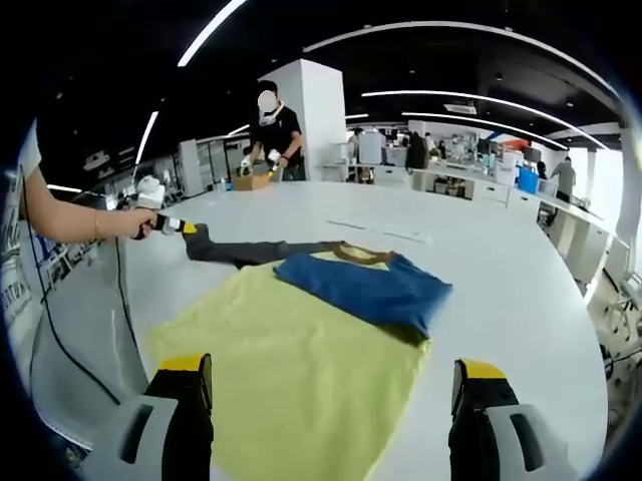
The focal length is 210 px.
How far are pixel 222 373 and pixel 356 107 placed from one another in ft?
21.822

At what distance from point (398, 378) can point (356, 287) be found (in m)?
0.161

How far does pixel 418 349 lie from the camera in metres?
0.220

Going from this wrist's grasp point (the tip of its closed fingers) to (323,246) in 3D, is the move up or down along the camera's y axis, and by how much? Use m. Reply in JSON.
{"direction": "up", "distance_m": 0.086}

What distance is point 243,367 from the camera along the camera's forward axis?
0.211m

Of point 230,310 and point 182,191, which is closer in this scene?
point 230,310

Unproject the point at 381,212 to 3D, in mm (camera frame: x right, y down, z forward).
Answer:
(170, -153, 669)

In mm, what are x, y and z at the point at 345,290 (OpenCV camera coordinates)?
(25, 47, 322)

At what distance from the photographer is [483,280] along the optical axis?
1.061 feet

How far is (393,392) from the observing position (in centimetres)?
17.4

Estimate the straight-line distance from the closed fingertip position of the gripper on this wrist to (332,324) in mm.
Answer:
148

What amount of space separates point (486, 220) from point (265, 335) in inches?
29.68

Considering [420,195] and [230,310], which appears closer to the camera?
[230,310]

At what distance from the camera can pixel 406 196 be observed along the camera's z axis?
857 mm

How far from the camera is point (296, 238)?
1.752 feet

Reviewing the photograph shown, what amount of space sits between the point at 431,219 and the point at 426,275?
1.084 ft

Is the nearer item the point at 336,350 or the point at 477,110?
the point at 336,350

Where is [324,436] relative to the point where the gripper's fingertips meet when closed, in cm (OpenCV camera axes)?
(-1.6, 10.0, 1.1)

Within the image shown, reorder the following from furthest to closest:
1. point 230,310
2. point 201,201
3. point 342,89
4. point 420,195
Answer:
1. point 342,89
2. point 201,201
3. point 420,195
4. point 230,310

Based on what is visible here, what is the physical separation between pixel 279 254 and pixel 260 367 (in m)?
0.272

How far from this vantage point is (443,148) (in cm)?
469.4

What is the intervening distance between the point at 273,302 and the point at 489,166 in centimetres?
556.0

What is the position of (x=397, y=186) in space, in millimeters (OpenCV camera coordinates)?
(778, -834, 2240)

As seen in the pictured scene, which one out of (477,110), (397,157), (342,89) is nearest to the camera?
(397,157)

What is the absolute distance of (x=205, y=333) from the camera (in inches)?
10.10

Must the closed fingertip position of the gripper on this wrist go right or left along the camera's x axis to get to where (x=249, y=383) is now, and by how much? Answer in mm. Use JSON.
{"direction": "left", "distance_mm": 99}

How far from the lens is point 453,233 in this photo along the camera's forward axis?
1.652 ft
